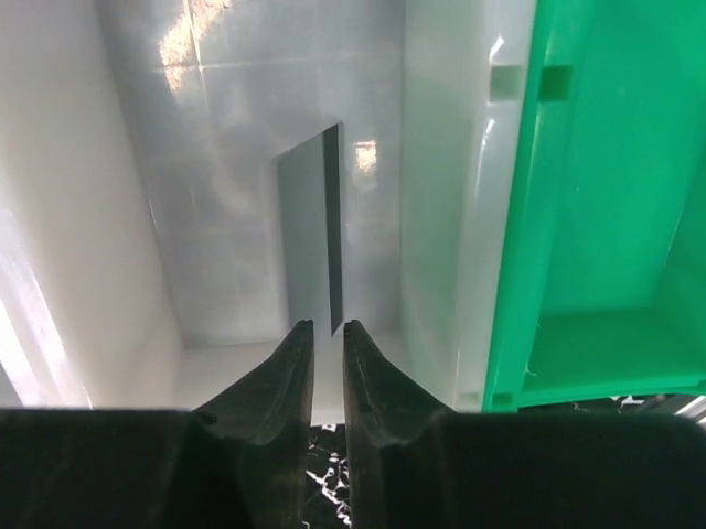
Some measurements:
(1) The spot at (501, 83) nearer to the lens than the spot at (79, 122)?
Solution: Yes
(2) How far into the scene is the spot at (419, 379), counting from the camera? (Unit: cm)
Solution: 18.6cm
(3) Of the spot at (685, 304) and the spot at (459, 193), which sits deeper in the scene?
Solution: The spot at (685, 304)
